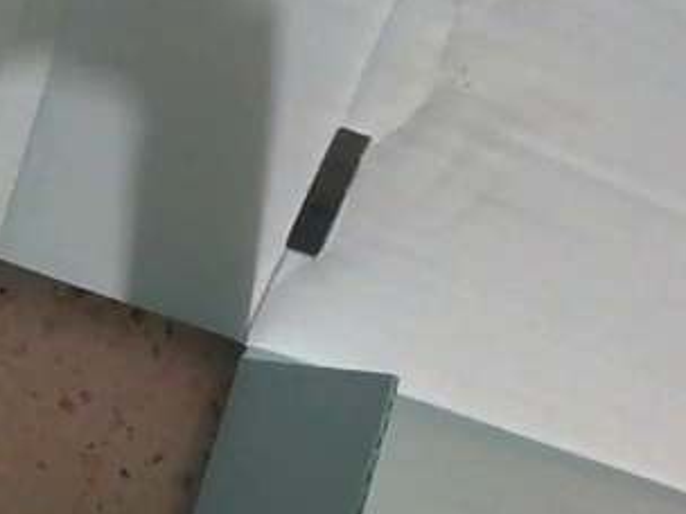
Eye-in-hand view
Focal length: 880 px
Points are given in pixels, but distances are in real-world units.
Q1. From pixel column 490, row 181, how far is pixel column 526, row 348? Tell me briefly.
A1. Around 2.9 cm.

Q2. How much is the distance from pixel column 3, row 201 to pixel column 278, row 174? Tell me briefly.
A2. Somewhere around 4.2 cm.

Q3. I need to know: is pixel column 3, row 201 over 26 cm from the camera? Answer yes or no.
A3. No.

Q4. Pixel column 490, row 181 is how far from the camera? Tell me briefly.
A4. Roughly 13.6 cm from the viewpoint.

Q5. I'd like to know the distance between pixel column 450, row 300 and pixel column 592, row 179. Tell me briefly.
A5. 2.9 cm or so.

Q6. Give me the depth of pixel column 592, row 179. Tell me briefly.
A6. About 13.8 cm from the camera.

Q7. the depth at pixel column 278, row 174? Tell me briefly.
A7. Its depth is about 13.3 cm.

